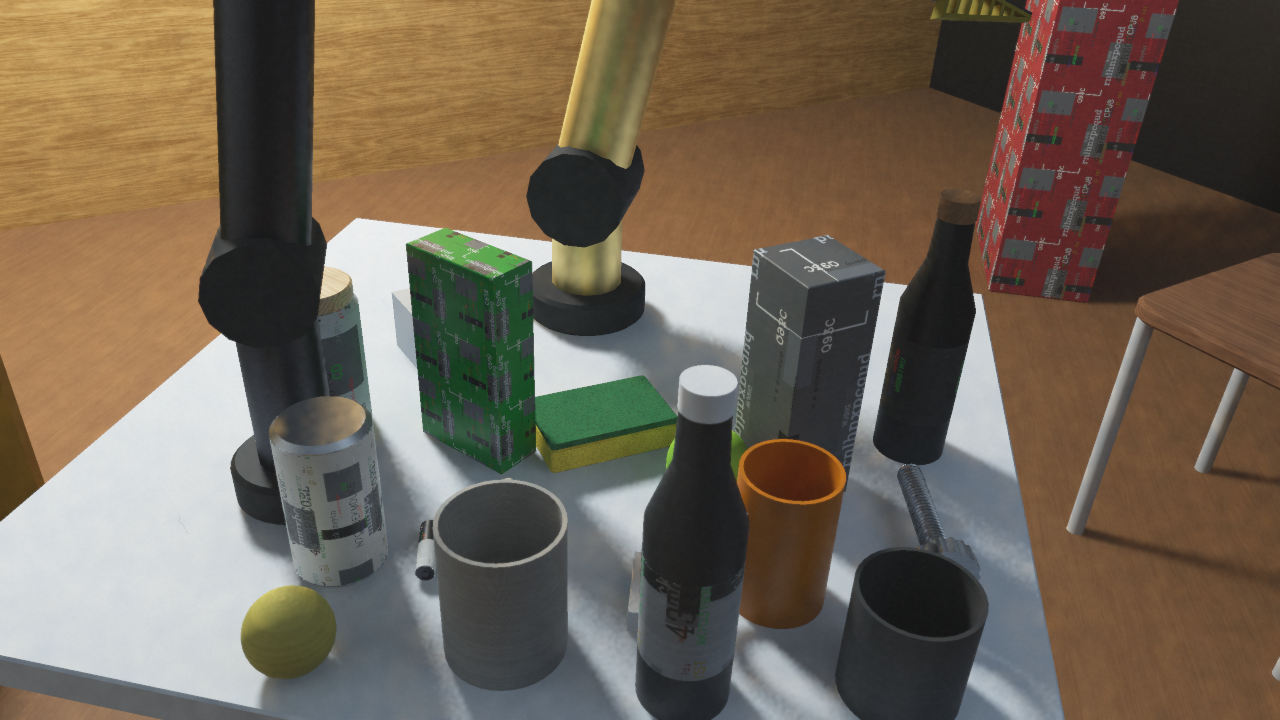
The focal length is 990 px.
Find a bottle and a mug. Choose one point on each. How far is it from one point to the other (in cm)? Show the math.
Bottle: pixel (693, 559), depth ~ 53.7 cm
Mug: pixel (788, 530), depth ~ 63.3 cm
Offset across the image ~ 6.6 cm
Depth offset = 63.3 - 53.7 = 9.6 cm
Total distance = sqrt(offset across the image**2 + depth offset**2) = sqrt(6.6**2 + 9.6**2) = 11.6 cm
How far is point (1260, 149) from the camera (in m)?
3.15
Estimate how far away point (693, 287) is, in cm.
111.5
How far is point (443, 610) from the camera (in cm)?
61.6
